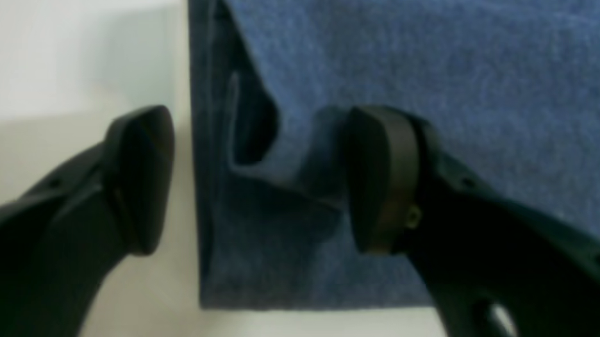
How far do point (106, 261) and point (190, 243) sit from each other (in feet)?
0.15

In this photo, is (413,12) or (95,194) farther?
(413,12)

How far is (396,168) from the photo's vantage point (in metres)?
0.08

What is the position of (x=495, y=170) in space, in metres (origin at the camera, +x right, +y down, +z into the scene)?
(0.067, 0.000, 0.128)

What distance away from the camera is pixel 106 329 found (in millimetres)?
121

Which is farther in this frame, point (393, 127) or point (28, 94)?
point (28, 94)

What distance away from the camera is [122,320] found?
0.12 m

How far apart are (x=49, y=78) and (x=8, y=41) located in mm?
19

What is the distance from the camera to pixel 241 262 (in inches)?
4.36

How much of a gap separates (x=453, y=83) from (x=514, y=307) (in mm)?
79

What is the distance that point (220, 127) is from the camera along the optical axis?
11.0 cm

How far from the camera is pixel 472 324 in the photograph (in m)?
0.08

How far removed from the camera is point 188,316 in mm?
125

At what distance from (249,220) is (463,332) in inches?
2.47

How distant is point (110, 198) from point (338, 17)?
86mm

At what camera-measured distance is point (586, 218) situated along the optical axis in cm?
13.3

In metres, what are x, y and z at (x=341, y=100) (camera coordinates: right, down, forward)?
(0.013, -0.022, 0.114)

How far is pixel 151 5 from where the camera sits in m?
0.11

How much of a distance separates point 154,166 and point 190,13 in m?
0.06

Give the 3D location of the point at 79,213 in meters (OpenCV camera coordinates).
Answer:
(-0.046, 0.009, 0.069)
